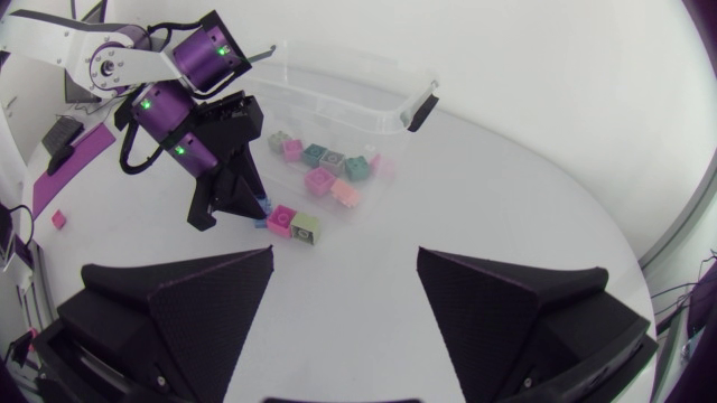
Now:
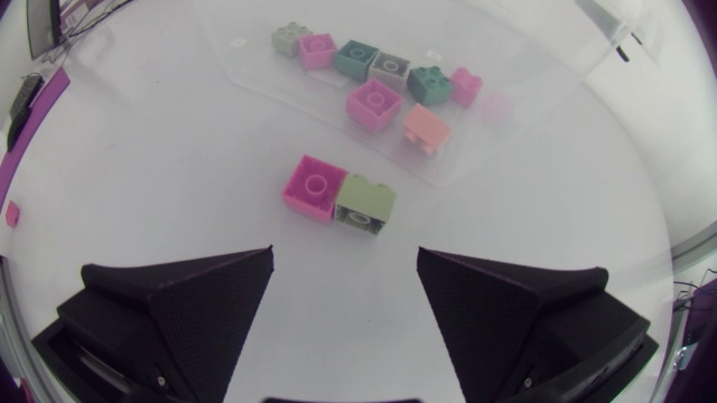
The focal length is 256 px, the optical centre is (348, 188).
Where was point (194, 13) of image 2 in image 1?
hidden
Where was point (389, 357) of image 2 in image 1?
[315, 308]
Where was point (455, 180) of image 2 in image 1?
[364, 220]
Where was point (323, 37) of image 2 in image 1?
[296, 142]
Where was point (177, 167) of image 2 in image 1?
hidden
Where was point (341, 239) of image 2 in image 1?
[295, 246]
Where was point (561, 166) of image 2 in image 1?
[462, 208]
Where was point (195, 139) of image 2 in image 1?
hidden
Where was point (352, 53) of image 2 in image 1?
[311, 151]
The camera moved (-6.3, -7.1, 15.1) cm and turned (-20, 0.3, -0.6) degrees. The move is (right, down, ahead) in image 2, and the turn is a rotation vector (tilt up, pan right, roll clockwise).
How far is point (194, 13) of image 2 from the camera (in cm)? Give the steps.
Same point in image 1: hidden, so can't triangulate
Depth by eye: about 28.9 cm
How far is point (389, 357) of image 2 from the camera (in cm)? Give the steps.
Same point in image 1: (315, 308)
Lens distortion: too large to triangulate
Depth by eye: about 13.3 cm
